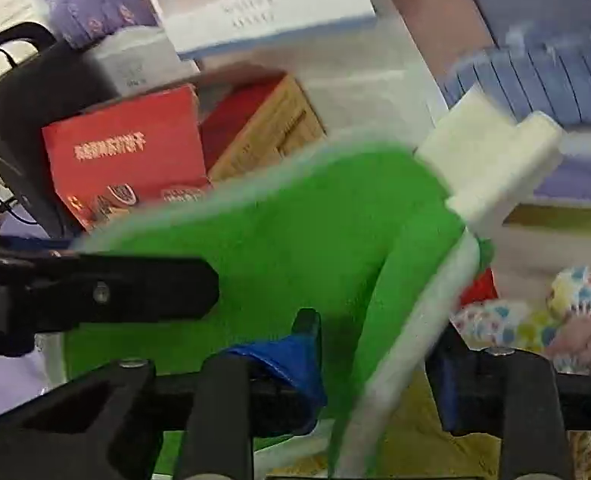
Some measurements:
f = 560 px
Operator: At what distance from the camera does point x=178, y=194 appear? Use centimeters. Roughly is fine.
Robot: About 40 cm from the camera.
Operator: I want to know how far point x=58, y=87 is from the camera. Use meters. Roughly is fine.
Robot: 0.52 m.
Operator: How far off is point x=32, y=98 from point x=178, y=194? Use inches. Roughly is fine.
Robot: Just about 9 in.
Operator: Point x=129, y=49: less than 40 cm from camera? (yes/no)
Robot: No.
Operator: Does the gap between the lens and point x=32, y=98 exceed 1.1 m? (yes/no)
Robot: No.
